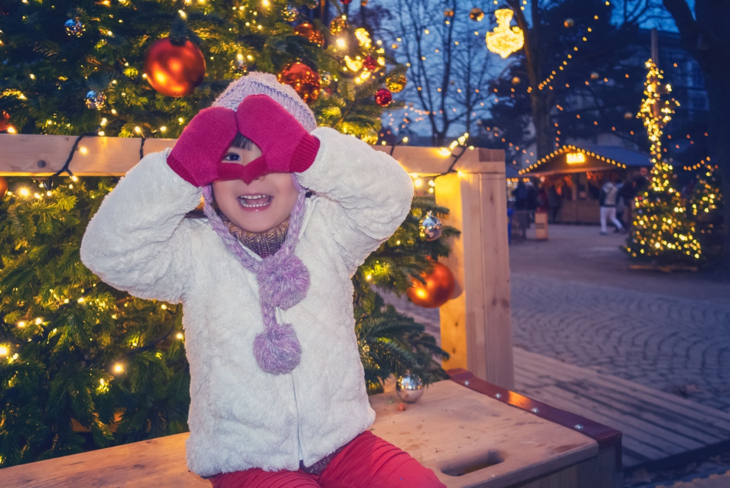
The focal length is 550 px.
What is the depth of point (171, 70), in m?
2.457
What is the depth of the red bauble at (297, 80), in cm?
272.7
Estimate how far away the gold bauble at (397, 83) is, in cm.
316.4
